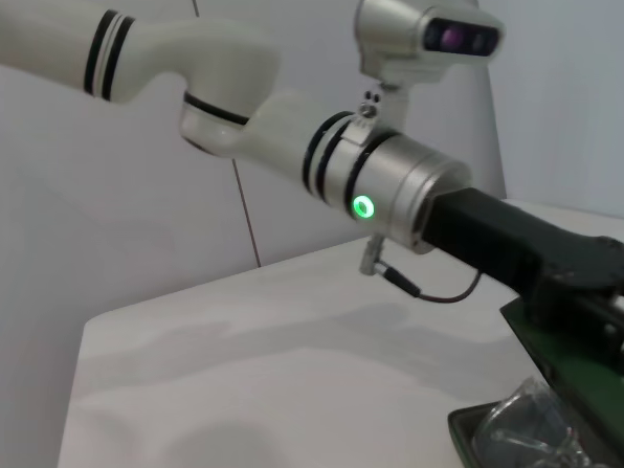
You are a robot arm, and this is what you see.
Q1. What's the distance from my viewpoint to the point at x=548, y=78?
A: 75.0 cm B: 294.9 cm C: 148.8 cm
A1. A

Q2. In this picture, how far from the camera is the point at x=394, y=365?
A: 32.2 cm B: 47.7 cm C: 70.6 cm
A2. B

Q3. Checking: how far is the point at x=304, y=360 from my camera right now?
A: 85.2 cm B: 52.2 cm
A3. B

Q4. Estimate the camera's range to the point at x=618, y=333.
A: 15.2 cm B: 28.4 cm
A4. B

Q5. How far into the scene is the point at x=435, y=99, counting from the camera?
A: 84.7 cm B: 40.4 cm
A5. A

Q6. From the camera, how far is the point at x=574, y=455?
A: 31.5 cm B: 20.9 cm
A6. A

